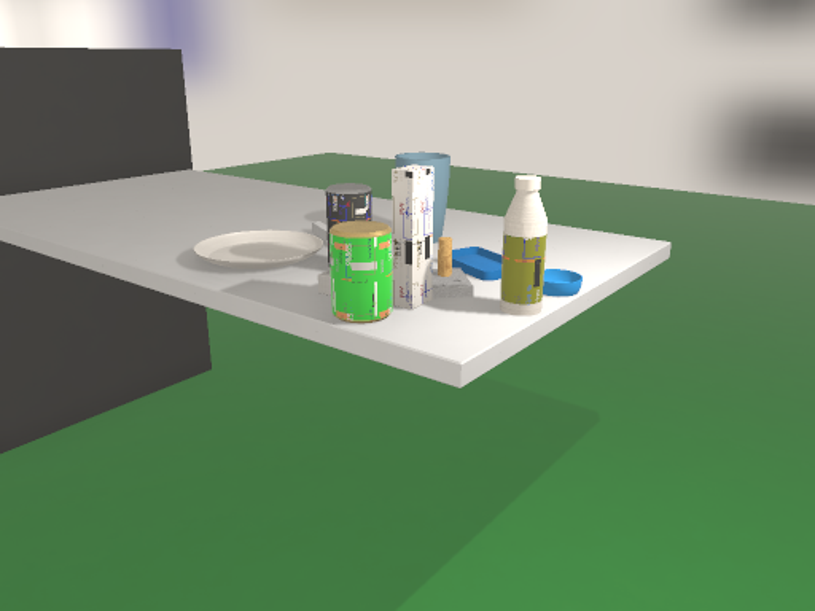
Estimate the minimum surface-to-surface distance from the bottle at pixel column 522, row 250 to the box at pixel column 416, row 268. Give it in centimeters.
8.9
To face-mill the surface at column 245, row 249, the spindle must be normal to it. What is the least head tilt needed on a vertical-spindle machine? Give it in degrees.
2
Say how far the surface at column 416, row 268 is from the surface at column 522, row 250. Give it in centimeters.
13.3
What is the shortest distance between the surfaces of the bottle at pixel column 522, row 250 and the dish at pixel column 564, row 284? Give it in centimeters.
3.9
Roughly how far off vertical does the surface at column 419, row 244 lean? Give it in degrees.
0
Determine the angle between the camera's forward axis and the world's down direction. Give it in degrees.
71
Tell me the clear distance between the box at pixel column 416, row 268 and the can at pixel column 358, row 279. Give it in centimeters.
1.2
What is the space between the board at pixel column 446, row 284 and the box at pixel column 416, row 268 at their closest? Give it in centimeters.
0.7
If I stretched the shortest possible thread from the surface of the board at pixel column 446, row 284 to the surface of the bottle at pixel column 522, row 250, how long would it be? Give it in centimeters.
4.8
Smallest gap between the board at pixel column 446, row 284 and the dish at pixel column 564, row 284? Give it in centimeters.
8.5
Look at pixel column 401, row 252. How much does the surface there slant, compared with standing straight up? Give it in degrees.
0
